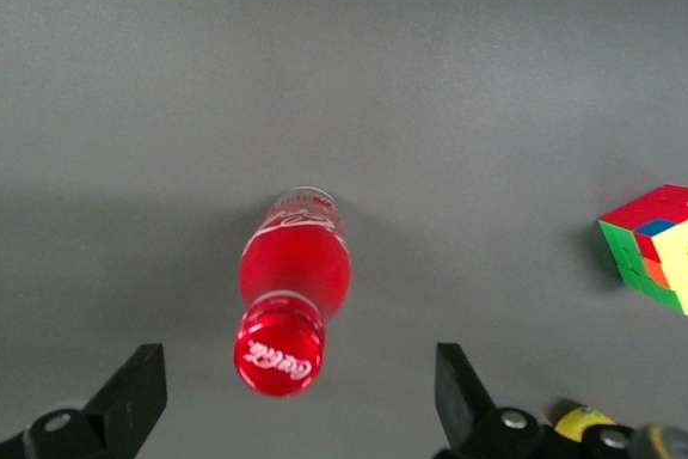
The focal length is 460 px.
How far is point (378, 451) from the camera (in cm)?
35.0
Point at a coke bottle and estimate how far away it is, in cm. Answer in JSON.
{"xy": [292, 289], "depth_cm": 16.0}
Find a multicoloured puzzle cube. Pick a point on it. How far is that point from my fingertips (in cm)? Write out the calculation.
Where the fingertips would meet: at (295, 352), depth ≈ 15.5 cm
Multicoloured puzzle cube: at (656, 248), depth ≈ 27.8 cm
Ahead = object depth − fingertip depth = 27.8 − 15.5 = 12.3 cm
Right of the fingertips ≈ 21.3 cm
Down from the fingertips ≈ -2.0 cm
Total distance = √(ahead² + right² + down²) = √(12.3² + 21.3² + (-2.0)²) = 24.7 cm
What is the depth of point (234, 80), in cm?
30.6
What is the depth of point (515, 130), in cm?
31.7
